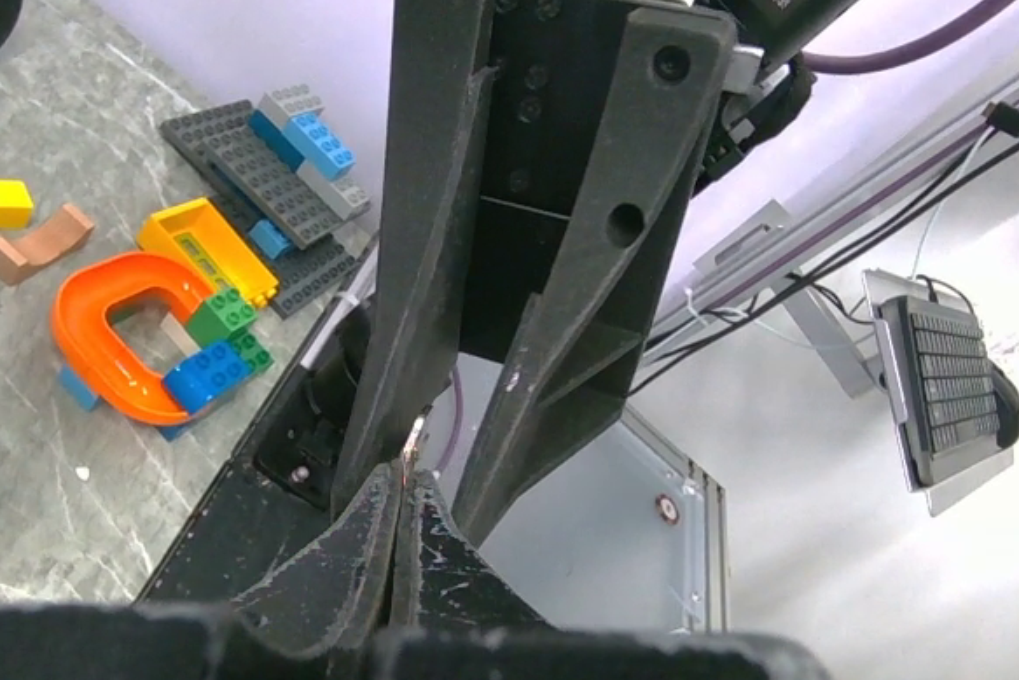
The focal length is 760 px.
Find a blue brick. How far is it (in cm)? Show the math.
Location: (308, 133)
Edges: (292, 119), (345, 172)
Size in pixels = √((345 − 292)² + (172 − 119)²) = 75 px
Actual size ≈ 6.8 cm
Depth = focal length × actual size ÷ size in pixels = 760 × 6.8 ÷ 75 = 68.9 cm
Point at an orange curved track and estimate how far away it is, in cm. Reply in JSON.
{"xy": [133, 278], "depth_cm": 54.3}
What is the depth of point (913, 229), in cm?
69.6
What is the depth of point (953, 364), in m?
0.649
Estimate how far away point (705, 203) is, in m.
0.794
